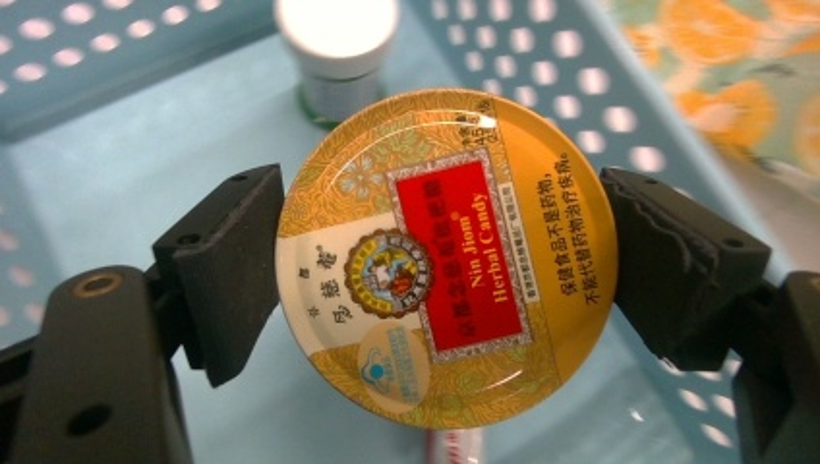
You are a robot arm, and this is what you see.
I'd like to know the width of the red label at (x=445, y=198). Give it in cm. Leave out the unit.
1.3
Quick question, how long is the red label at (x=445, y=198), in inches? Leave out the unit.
1.3
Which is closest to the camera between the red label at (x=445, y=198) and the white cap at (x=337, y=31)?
red label
